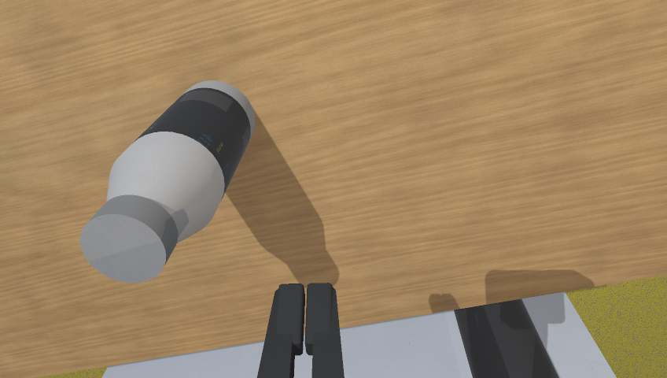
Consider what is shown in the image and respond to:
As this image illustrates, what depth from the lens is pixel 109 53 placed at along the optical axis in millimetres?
259

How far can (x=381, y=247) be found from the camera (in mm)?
319

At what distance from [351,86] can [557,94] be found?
119 millimetres

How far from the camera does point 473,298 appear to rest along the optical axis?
1.114 feet

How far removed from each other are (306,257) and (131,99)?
0.153 metres

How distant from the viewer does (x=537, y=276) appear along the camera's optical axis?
328 millimetres

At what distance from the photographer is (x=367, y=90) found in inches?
10.42

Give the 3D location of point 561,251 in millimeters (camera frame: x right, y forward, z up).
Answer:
(158, 317, -43)

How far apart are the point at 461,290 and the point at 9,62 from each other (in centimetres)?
32.5

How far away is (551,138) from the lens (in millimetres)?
276

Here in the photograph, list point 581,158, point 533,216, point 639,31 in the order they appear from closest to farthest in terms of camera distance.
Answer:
point 639,31
point 581,158
point 533,216

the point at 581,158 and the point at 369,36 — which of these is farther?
the point at 581,158

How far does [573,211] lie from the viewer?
0.301 meters

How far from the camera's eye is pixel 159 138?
0.189m

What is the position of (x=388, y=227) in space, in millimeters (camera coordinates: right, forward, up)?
(38, 311, -26)

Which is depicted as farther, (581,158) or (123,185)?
(581,158)

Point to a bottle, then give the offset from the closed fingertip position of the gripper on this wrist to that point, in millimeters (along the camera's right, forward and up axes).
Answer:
[169, 182], offset (-56, 52, 30)

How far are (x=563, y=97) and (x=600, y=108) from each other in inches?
0.94
